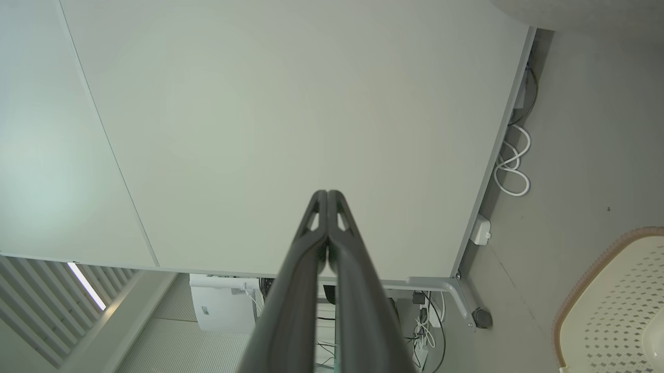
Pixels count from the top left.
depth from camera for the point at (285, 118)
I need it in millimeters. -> 699 mm
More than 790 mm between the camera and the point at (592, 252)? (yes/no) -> No
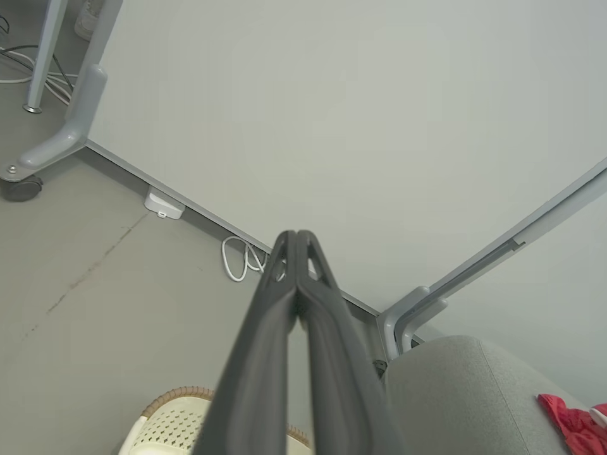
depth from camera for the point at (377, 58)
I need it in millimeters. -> 566 mm
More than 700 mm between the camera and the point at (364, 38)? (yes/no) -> No
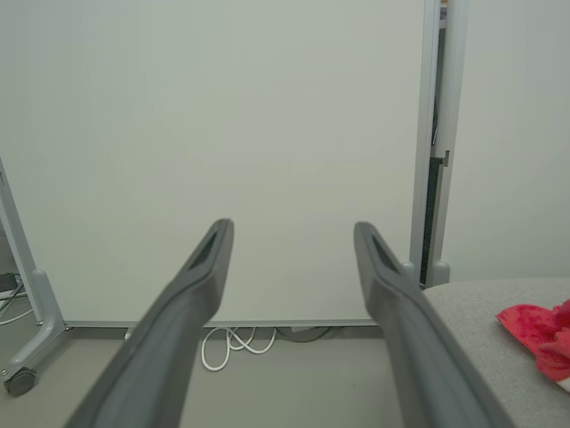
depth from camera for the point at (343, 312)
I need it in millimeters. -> 779 mm
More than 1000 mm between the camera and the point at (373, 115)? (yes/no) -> No
